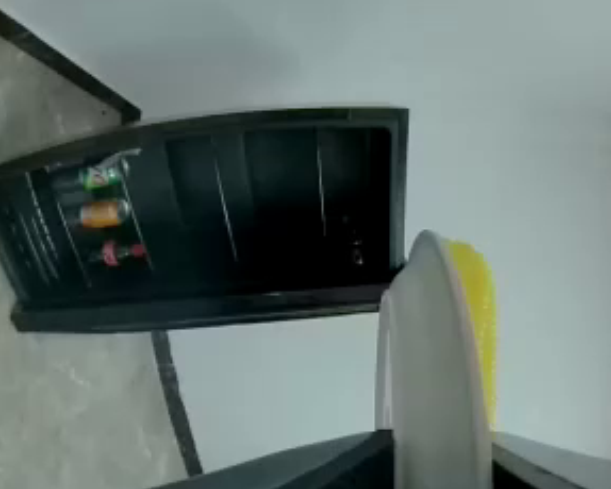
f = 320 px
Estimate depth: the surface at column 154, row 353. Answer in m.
The depth is 1.52 m.
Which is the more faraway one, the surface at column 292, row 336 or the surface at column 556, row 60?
The farther one is the surface at column 292, row 336.
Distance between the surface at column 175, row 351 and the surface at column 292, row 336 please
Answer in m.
0.56 m
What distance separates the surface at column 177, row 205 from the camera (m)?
1.00 m.
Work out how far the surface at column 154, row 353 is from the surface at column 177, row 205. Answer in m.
Best guess: 0.88 m.
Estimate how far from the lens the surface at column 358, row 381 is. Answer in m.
1.36 m.
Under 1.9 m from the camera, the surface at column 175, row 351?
Yes.
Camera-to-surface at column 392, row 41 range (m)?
0.95 m, roughly.
